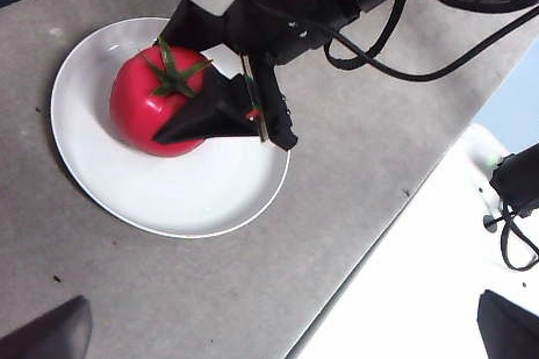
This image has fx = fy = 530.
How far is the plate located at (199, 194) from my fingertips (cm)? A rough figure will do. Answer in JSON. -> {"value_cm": 30}
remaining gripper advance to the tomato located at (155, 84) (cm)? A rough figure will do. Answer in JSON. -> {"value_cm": 26}
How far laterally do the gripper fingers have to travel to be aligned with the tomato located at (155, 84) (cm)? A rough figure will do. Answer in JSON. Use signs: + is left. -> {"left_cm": 9}
